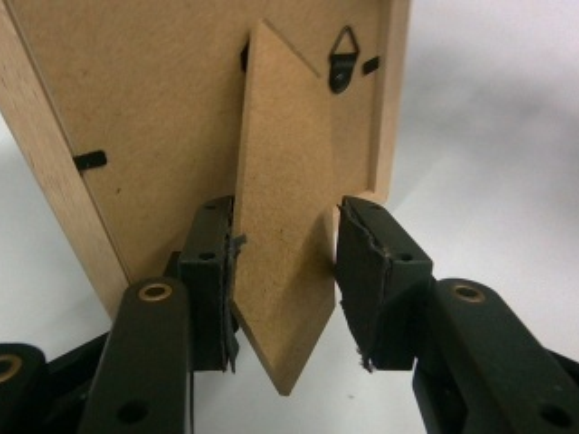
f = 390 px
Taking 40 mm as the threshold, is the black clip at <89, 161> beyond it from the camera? yes
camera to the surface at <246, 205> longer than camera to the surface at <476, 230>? no
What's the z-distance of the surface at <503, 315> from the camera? about 66 mm
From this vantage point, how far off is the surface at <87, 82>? about 89 mm
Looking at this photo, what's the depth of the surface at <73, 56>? about 85 mm
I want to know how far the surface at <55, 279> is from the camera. about 140 mm
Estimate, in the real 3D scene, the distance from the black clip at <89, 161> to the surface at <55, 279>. about 69 mm
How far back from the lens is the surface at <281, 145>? about 112 mm
